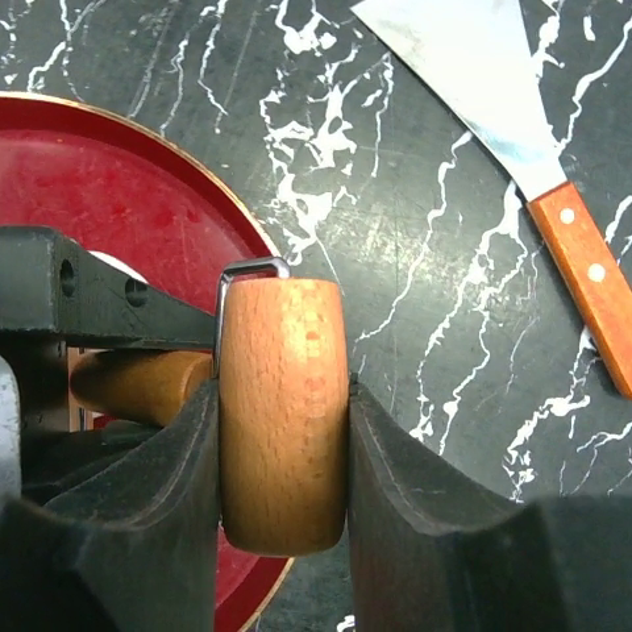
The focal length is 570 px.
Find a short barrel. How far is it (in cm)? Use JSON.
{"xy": [282, 408], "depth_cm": 11.9}
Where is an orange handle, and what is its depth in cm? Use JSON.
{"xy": [599, 283], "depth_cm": 27.3}
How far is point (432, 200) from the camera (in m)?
0.285
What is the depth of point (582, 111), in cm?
28.2
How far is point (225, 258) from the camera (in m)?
0.283
